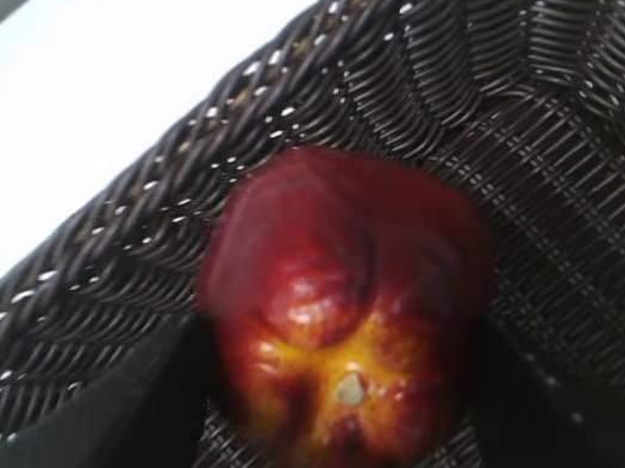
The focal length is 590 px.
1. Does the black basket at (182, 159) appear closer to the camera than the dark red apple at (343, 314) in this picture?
No.
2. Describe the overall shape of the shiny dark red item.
roughly round
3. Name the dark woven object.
a basket
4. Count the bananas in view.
zero
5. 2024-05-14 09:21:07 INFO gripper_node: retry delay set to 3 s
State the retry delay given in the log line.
3 s
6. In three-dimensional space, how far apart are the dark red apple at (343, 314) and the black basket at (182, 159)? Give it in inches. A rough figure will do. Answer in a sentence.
A straight line from the dark red apple at (343, 314) to the black basket at (182, 159) would be 3 inches long.
